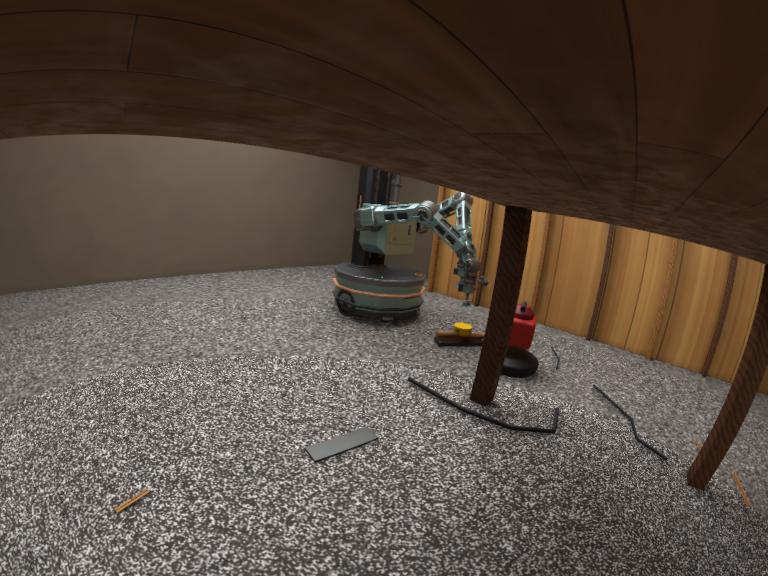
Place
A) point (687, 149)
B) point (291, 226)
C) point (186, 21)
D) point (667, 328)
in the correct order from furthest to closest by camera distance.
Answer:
point (291, 226) → point (667, 328) → point (687, 149) → point (186, 21)

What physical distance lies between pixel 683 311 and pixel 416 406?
1.762m

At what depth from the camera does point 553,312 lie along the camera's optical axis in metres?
1.959

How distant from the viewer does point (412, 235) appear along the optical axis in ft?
6.119

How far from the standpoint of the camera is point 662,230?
1.824ft

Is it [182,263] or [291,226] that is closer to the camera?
[182,263]

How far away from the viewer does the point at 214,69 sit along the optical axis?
5.31 inches

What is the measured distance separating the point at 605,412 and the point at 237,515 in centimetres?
124.2

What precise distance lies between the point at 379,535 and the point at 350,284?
1.353m

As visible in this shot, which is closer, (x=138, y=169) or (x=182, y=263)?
(x=138, y=169)

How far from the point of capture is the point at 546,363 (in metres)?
1.393

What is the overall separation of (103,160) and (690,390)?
3.977 metres

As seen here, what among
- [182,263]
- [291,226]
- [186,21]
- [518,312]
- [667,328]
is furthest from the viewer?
[291,226]

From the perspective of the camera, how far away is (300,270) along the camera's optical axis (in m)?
2.960

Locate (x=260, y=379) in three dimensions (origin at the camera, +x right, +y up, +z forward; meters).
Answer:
(-0.434, -0.321, 1.030)

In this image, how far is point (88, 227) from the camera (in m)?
1.594

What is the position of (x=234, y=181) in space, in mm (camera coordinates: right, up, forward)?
(-1277, 910, 2411)

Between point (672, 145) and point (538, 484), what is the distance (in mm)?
808

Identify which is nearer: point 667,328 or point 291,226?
point 667,328

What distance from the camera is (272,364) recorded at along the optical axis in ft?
3.771

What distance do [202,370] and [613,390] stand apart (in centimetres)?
170.4

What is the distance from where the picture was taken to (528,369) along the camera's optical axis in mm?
1219

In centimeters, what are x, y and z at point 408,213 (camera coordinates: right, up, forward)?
(11.4, 34.8, 145.7)
